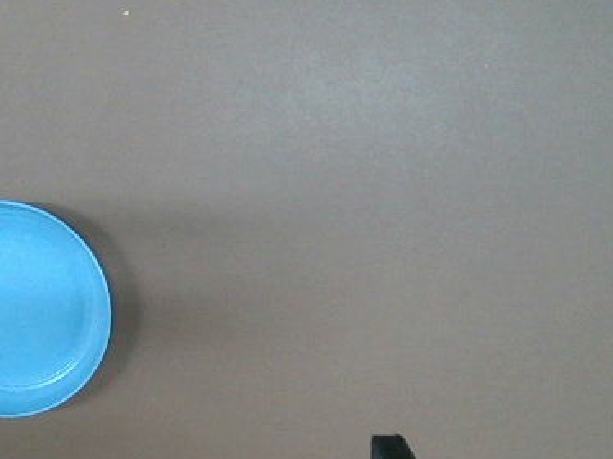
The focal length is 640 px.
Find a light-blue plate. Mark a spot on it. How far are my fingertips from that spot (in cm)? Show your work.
Where the fingertips would meet: pixel (185, 448), depth: about 16.4 cm
Light-blue plate: pixel (2, 295), depth: about 57.4 cm
Ahead = object depth - fingertip depth = 57.4 - 16.4 = 41.0 cm
Right of the fingertips: about -19.3 cm
Down from the fingertips: about 1.1 cm
Total distance = sqrt(ahead^2 + right^2 + down^2) = sqrt(41.0^2 + (-19.3)^2 + 1.1^2) = 45.3 cm
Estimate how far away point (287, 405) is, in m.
0.584
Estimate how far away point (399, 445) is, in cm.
14.1
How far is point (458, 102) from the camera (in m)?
0.545
